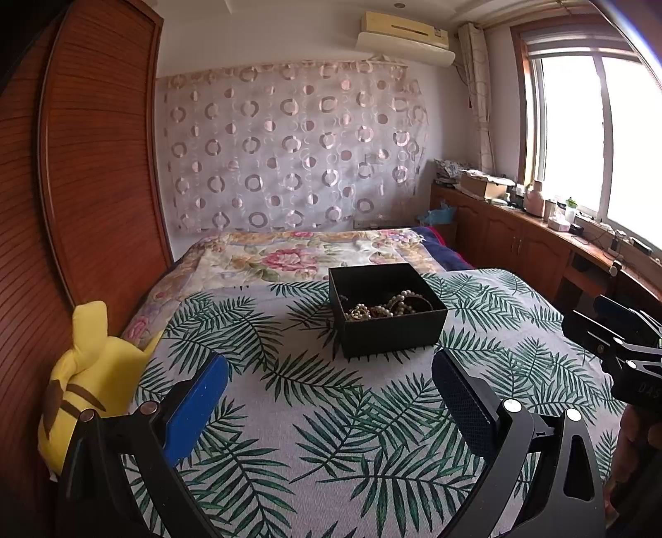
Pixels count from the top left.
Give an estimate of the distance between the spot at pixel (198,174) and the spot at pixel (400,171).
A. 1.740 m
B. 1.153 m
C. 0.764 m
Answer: A
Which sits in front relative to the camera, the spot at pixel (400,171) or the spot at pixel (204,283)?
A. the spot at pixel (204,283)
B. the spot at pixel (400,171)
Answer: A
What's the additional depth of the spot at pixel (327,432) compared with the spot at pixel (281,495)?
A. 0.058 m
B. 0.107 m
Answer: A
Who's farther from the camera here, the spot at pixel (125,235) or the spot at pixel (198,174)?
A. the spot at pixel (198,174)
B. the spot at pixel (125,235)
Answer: A
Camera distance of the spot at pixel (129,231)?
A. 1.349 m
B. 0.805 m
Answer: B
